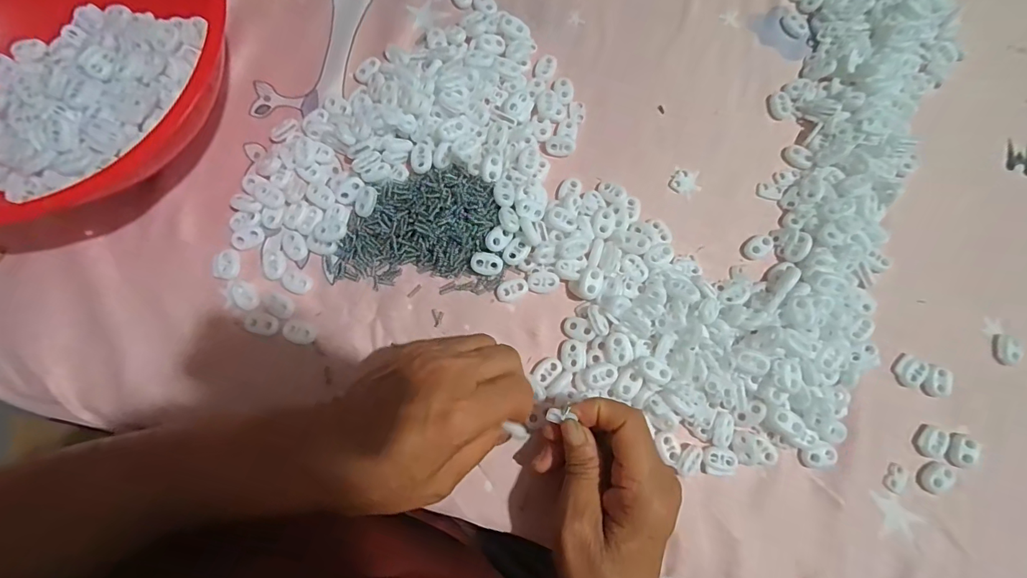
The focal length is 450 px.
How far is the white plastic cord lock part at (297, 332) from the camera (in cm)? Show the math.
Endpoints: (281, 332), (317, 332)
Physical span ≈ 2.4 cm
Span in pixels = 317 - 281 = 36 px
Depth = focal length · physical span / span in pixels = 450 · 2.4 / 36 = 30.0 cm
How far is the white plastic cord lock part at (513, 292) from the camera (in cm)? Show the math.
Endpoints: (497, 298), (526, 282)
Physical span ≈ 2.4 cm
Span in pixels = √((526 - 497)² + (298 - 282)²) = 33 px
Depth = focal length · physical span / span in pixels = 450 · 2.4 / 33 = 32.7 cm
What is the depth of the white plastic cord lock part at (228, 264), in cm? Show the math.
Endpoints: (227, 249), (226, 280)
Physical span ≈ 2.2 cm
Span in pixels = √((227 - 226)² + (280 - 249)²) = 31 px
Depth = focal length · physical span / span in pixels = 450 · 2.2 / 31 = 31.9 cm
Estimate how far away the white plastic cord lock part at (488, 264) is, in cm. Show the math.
Endpoints: (469, 263), (503, 263)
Physical span ≈ 2.4 cm
Span in pixels = 503 - 469 = 34 px
Depth = focal length · physical span / span in pixels = 450 · 2.4 / 34 = 31.8 cm
